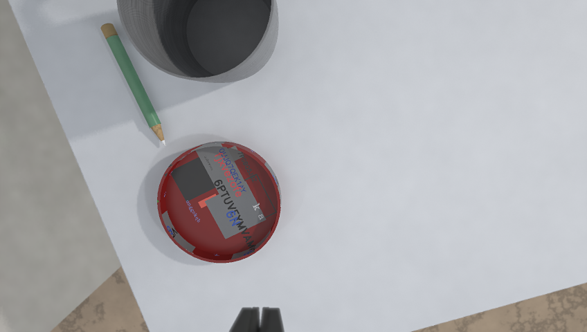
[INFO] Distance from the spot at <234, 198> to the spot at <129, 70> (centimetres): 13.6 cm
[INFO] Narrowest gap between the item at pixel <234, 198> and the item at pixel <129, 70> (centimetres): 1.5 cm
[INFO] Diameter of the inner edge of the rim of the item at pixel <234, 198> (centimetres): 10.0 cm
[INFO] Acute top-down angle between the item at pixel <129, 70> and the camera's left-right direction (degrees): 67 deg
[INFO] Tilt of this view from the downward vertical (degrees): 10 deg
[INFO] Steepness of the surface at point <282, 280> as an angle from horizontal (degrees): 0 deg
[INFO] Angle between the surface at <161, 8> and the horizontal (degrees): 87 deg
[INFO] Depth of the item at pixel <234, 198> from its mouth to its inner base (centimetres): 1.3 cm
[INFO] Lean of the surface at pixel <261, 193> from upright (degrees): 90 deg
